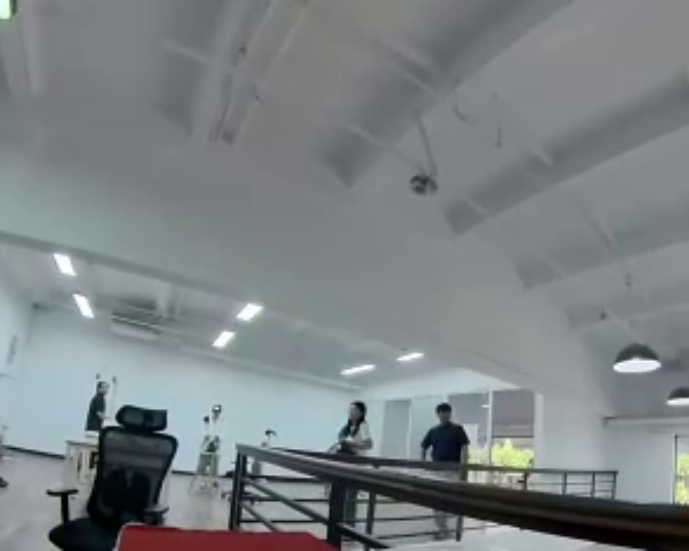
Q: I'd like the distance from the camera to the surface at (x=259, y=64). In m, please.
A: 2.354m.
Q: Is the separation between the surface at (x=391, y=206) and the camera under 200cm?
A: Nope.
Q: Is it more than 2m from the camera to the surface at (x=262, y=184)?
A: Yep.
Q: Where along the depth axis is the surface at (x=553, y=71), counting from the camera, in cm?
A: 233.6cm.
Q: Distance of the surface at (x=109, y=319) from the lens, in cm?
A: 506.4cm.
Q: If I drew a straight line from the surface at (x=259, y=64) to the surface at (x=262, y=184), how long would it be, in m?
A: 0.952m.
